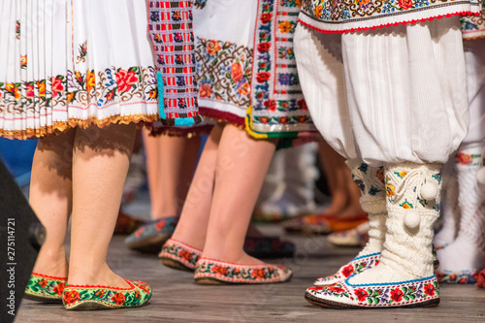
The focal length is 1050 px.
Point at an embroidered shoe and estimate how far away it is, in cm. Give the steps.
Pixel: (376, 295)
Edges: (305, 297), (438, 293)
Span in the image = √((438 - 305)² + (297 - 293)²) = 133 px
Physical span ≈ 26.2 cm
Distance = focal length × physical span / span in the image = 1050 × 26.2 / 133 = 206.8 cm
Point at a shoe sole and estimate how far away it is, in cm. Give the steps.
Pixel: (352, 306)
Edges: (307, 301), (436, 306)
Span in the image = √((436 - 307)² + (306 - 301)²) = 129 px
Physical span ≈ 25.3 cm
Distance = focal length × physical span / span in the image = 1050 × 25.3 / 129 = 205.9 cm
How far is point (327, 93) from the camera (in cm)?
222.1
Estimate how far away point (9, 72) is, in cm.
201.7
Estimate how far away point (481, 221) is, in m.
2.41
